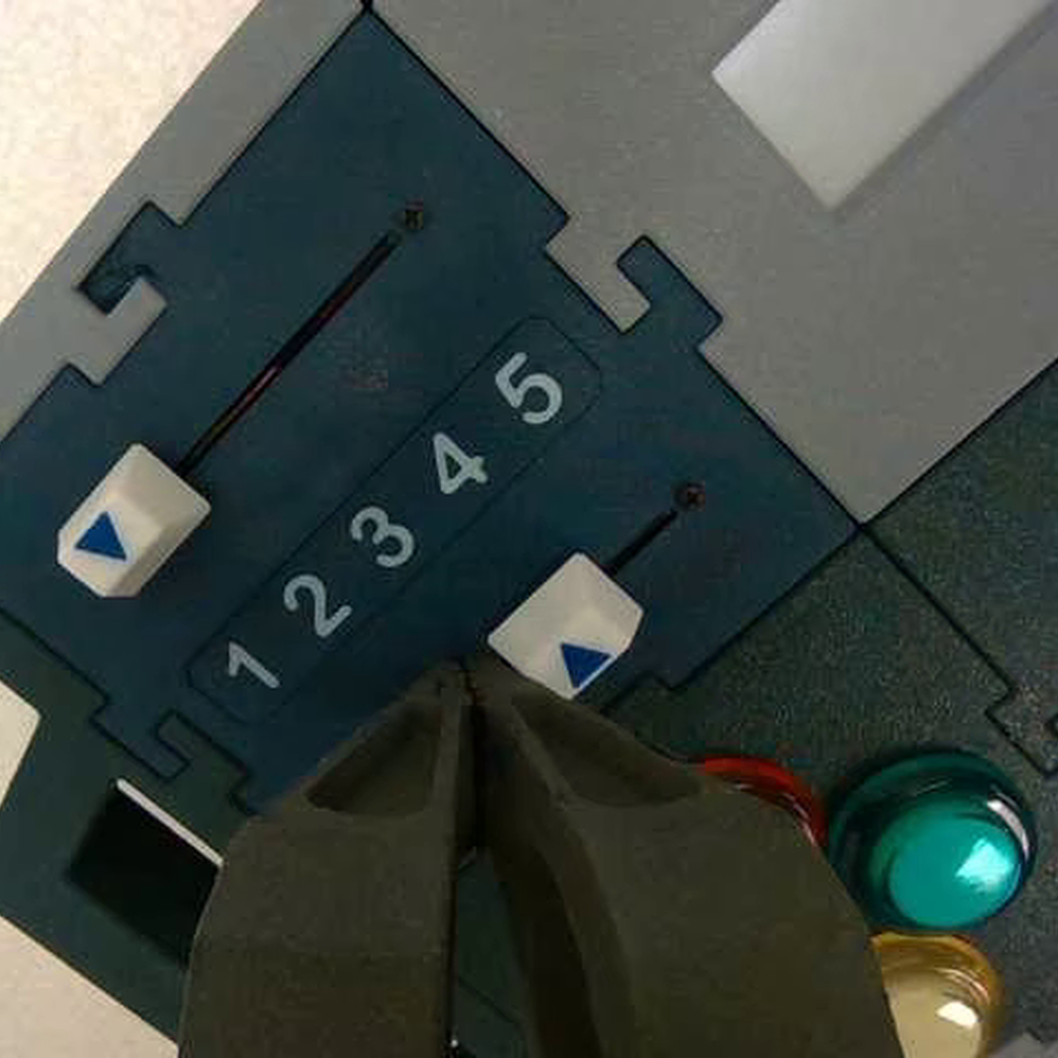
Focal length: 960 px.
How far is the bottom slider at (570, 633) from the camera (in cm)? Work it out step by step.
Actual span ≈ 1.5 cm
Edge pixels: (532, 595), (607, 669)
Span in the image = sqrt((607 - 532)^2 + (669 - 595)^2) = 105 px
Distance from the camera = focal length * actual span / span in the image = 960 * 1.5 / 105 = 13.7 cm
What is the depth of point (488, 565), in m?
0.142
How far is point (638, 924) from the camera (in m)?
0.071
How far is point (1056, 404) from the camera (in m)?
0.133
